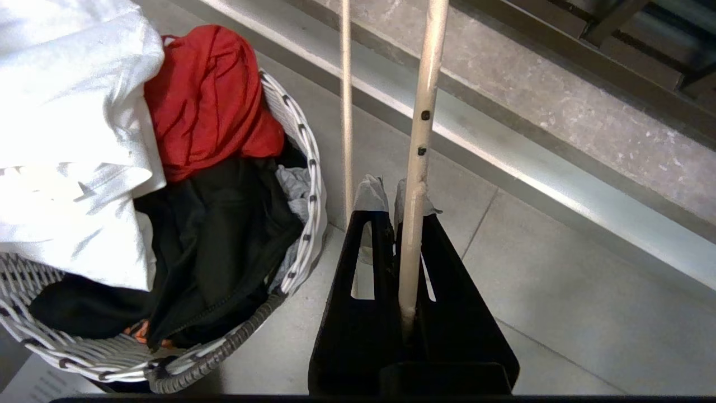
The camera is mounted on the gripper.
Seen from the camera, the point at <106, 304> lies at a depth of 0.36 m.
The distance separating the point at <106, 304> and the point at <65, 173> is roughly 0.16 m.
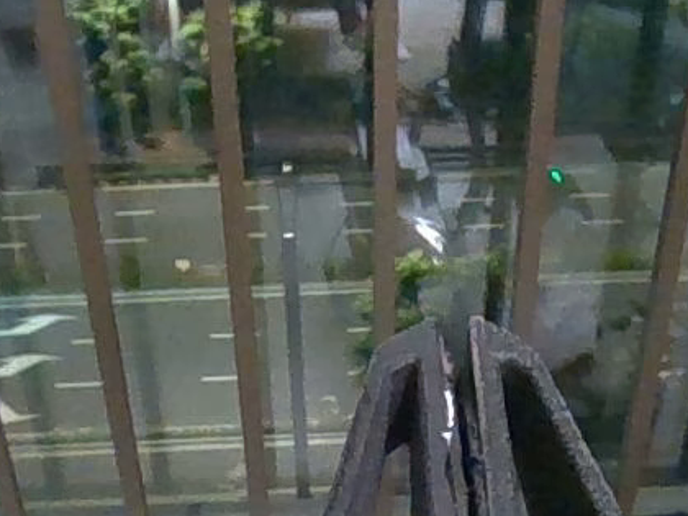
Seen from the camera, the point at <339, 297> lies at a depth of 0.95 m.
The distance separating the point at <339, 297> and the point at <467, 280> is roughly 0.11 m.
